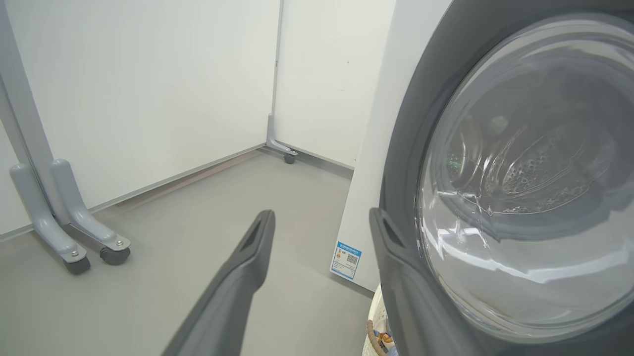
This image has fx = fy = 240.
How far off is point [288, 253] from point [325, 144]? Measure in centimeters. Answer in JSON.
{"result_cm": 53.5}
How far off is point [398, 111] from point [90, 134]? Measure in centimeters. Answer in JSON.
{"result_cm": 71.2}
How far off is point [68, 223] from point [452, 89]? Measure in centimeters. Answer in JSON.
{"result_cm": 88.4}
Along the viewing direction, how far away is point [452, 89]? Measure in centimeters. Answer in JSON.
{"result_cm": 36.1}
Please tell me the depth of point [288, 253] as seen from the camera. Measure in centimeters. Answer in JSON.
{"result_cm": 72.0}
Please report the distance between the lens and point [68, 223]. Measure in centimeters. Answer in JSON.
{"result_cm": 57.6}
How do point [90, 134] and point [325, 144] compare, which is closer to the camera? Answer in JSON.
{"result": "point [90, 134]"}
